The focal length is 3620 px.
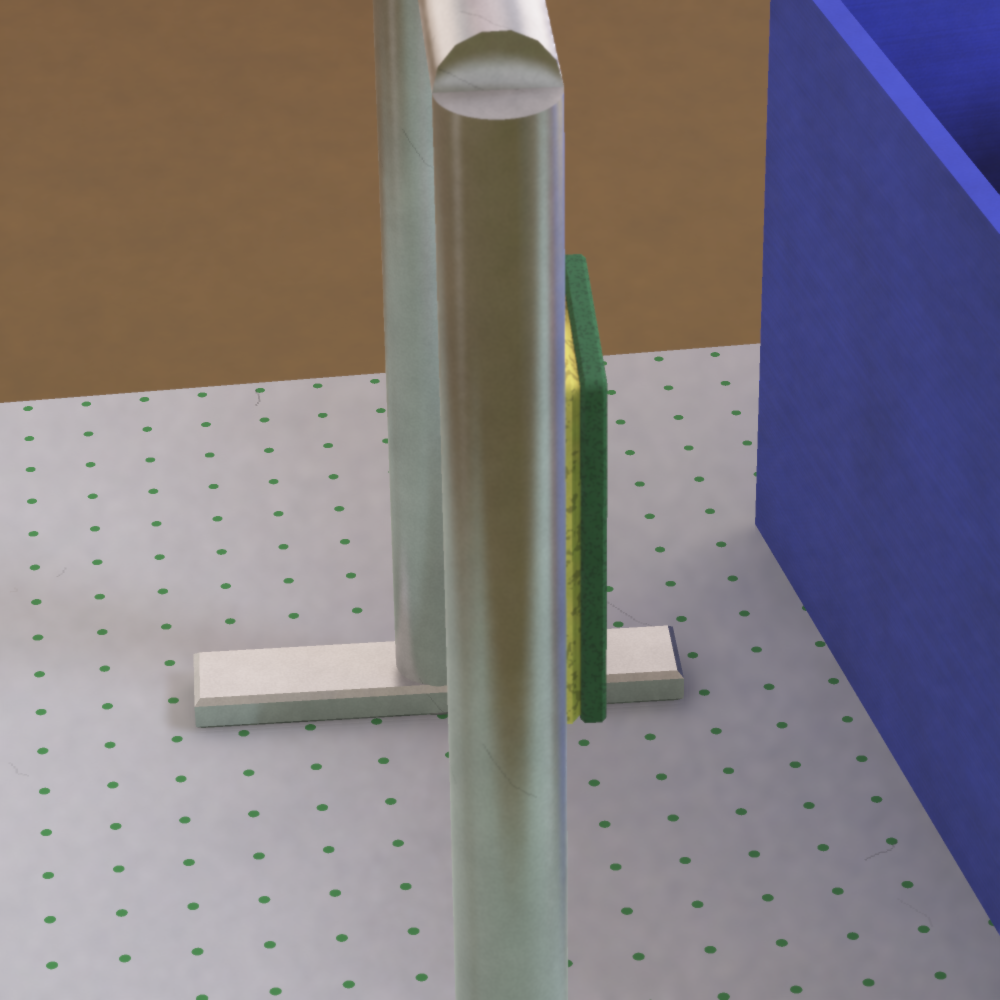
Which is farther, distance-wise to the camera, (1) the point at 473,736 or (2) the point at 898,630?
(2) the point at 898,630

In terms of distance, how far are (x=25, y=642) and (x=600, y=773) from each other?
0.681ft

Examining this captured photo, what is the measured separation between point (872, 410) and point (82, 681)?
0.280 metres

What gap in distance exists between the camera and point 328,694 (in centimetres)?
118.0

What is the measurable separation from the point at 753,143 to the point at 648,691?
7.022 ft

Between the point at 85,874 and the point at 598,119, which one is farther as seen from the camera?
the point at 598,119

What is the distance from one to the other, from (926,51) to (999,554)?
22.1 cm

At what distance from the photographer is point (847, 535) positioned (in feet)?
3.866

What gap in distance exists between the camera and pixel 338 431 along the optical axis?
1.340 metres

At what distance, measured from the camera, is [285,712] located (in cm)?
118.1

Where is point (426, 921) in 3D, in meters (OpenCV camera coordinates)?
(-0.022, 0.128, 1.099)

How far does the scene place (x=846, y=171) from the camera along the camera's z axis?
1.124 metres

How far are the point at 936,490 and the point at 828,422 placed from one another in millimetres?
101

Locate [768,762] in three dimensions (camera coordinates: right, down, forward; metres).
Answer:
(0.086, 0.084, 1.164)

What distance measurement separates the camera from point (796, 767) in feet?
3.811

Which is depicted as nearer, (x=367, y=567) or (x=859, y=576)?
(x=859, y=576)

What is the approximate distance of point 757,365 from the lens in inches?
54.18

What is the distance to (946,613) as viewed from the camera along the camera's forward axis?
109.3 cm

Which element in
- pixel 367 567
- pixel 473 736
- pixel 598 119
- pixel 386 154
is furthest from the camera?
pixel 598 119

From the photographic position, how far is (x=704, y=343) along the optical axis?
2982 mm

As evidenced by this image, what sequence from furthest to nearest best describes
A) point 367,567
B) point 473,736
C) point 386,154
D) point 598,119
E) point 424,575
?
point 598,119 > point 367,567 > point 424,575 > point 386,154 > point 473,736

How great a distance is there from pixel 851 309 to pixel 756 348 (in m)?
0.248

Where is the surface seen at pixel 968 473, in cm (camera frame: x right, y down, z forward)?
(13.6, -0.8, 105.5)
